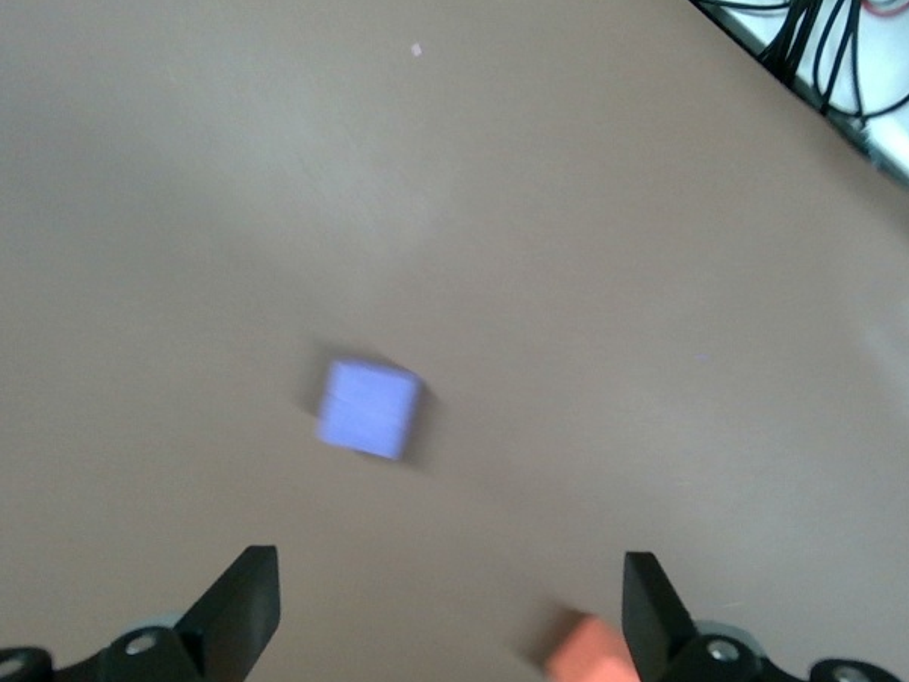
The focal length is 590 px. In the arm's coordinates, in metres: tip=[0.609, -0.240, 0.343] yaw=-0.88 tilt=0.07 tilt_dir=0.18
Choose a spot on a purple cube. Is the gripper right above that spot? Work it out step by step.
Purple cube: pixel (368, 406)
Where the gripper would land: (464, 421)
Offset right in the picture ≈ -0.072 m
Offset up in the picture ≈ 0.021 m
Picture right, in the arm's axes = (cos(yaw), sin(yaw)) = (cos(-0.88), sin(-0.88)) = (0.637, -0.771)
Picture up, in the arm's axes = (-sin(yaw), cos(yaw)) = (0.771, 0.637)
Move = offset right * picture right + offset up * picture up = -0.072 * (0.637, -0.771) + 0.021 * (0.771, 0.637) = (-0.030, 0.069) m
Goal = tip + move = (0.609, -0.240) + (-0.030, 0.069) = (0.579, -0.171) m
Distance to move = sqrt((-0.030)^2 + 0.069^2) = 0.075 m
Lined up (within 0.02 m)? 0.075 >= 0.02, so no
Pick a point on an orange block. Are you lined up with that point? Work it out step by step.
Orange block: pixel (590, 670)
Where the gripper would land: (464, 421)
Offset right in the picture ≈ 0.096 m
Offset up in the picture ≈ -0.193 m
Picture right, in the arm's axes = (cos(yaw), sin(yaw)) = (cos(-0.88), sin(-0.88)) = (0.637, -0.771)
Picture up, in the arm's axes = (-sin(yaw), cos(yaw)) = (0.771, 0.637)
Move = offset right * picture right + offset up * picture up = 0.096 * (0.637, -0.771) + (-0.193) * (0.771, 0.637) = (-0.088, -0.197) m
Goal = tip + move = (0.609, -0.240) + (-0.088, -0.197) = (0.521, -0.437) m
Distance to move = sqrt((-0.088)^2 + (-0.197)^2) = 0.216 m
Lined up (within 0.02 m)? 0.216 >= 0.02, so no
